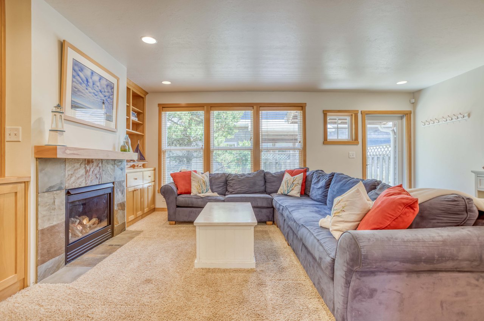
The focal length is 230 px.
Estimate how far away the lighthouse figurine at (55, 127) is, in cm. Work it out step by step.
Edges: (57, 103), (55, 145)
Actual size ≈ 36.8 cm
Size in pixels = √((57 - 55)² + (145 - 103)²) = 42 px
Depth = focal length × actual size / size in pixels = 230 × 36.8 / 42 = 201.5 cm
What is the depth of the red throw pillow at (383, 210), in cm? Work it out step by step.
Edges: (356, 229), (417, 199)
Actual size ≈ 40.3 cm
Size in pixels = √((417 - 356)² + (229 - 199)²) = 68 px
Depth = focal length × actual size / size in pixels = 230 × 40.3 / 68 = 136.3 cm
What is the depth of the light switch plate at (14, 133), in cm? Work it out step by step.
Edges: (5, 134), (21, 134)
Actual size ≈ 12.8 cm
Size in pixels = 21 - 5 = 16 px
Depth = focal length × actual size / size in pixels = 230 × 12.8 / 16 = 184.0 cm
